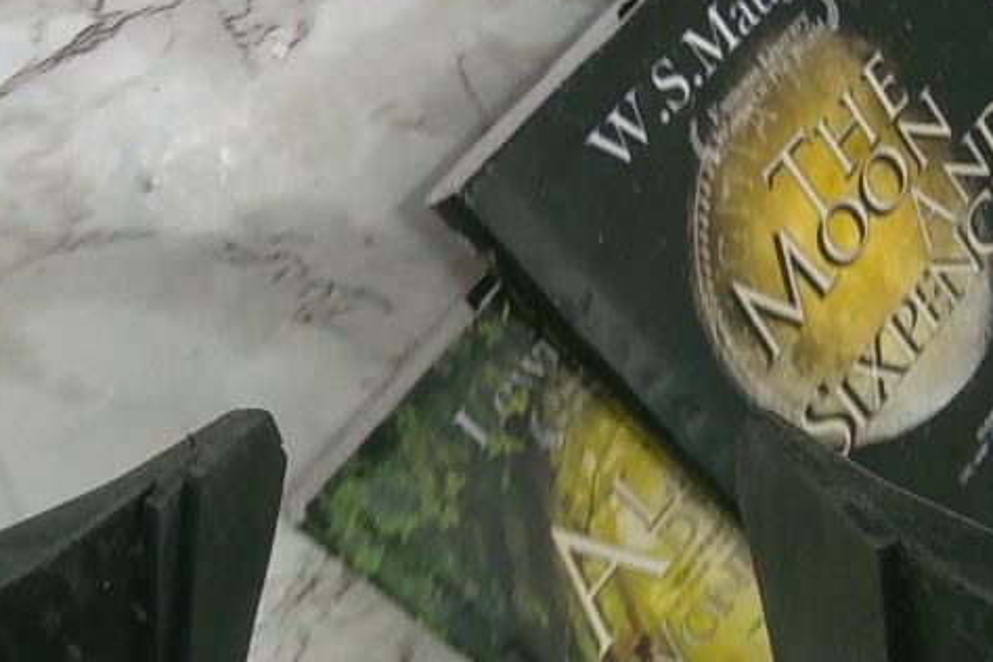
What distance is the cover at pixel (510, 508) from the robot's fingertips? Roughly 7 cm.
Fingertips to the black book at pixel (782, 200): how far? Roughly 10 cm.
